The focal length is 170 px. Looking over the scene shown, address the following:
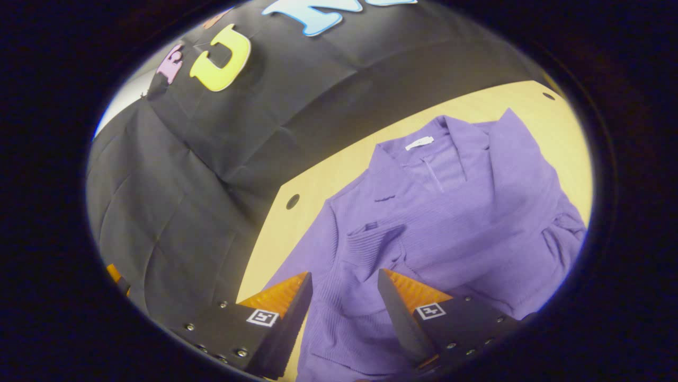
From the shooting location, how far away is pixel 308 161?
571 mm

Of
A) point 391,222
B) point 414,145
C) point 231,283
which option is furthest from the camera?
point 231,283

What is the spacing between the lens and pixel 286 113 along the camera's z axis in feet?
1.409

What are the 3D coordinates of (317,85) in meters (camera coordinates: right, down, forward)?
(-0.059, -0.323, 0.350)

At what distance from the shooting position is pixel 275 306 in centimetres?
8.0

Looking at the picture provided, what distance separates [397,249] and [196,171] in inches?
37.25

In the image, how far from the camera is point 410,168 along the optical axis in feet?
0.835

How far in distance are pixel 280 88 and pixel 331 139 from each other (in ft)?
0.781

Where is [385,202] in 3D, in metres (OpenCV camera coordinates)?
(0.066, 0.011, 0.238)

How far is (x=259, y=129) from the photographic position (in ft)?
1.594

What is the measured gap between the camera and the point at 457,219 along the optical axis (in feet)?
0.432

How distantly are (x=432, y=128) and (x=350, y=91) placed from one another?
234 mm

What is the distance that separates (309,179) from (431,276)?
0.461 metres

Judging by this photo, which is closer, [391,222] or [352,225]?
[391,222]

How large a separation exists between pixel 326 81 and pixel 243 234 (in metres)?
0.904

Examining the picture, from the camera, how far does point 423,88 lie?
0.310 metres

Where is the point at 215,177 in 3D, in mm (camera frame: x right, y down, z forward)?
(-660, -109, 721)

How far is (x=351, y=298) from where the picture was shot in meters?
0.150

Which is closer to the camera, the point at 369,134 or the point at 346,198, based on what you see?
the point at 346,198

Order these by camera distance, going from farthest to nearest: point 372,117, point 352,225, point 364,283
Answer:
point 372,117, point 352,225, point 364,283

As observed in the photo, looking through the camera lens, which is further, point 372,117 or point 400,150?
point 372,117

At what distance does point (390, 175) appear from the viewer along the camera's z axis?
258mm

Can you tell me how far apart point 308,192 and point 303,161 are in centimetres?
17.9
